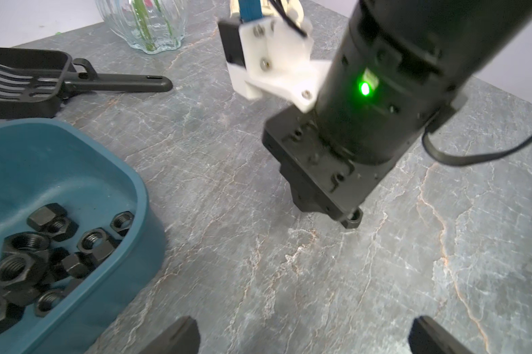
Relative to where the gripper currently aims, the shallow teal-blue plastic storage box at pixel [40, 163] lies 23 centimeters to the left and 2 centimeters up.
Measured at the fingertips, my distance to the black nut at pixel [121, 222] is 20 centimeters.
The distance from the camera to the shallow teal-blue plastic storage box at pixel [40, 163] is 20 centimeters.
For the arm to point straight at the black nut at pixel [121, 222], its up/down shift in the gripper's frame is 2 centimeters down.
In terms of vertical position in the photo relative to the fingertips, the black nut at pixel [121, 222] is further up.
